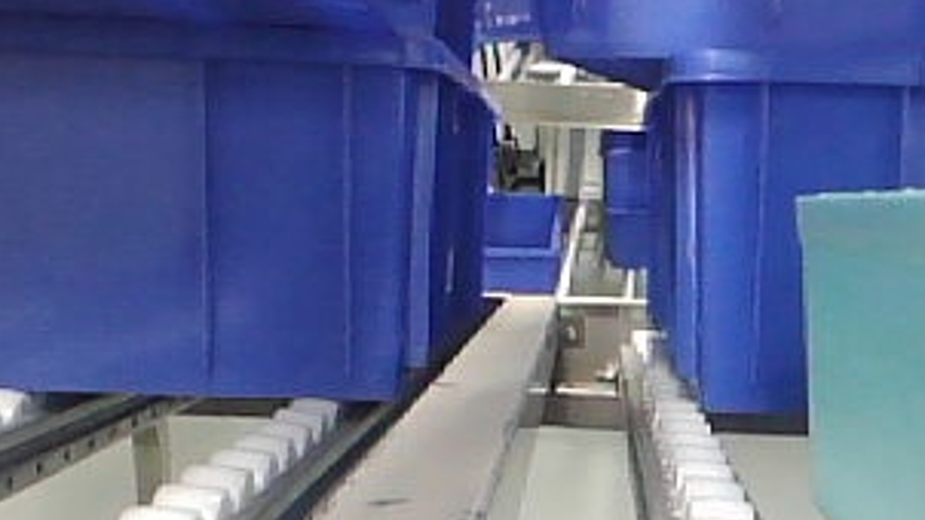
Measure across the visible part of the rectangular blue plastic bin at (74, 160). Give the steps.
True size ≈ 16.3 cm
Edges: (68, 387), (78, 23)
Apparent size = √((78 - 68)² + (387 - 23)²) = 364 px
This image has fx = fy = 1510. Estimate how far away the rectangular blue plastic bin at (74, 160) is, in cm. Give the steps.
Distance from the camera = focal length · true size / apparent size = 1510 · 16.3 / 364 = 67.6 cm
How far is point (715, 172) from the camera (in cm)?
69.1
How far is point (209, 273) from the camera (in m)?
0.694
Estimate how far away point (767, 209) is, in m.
0.690
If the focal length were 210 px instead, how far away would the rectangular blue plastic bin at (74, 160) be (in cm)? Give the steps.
Distance from the camera = focal length · true size / apparent size = 210 · 16.3 / 364 = 9.4 cm
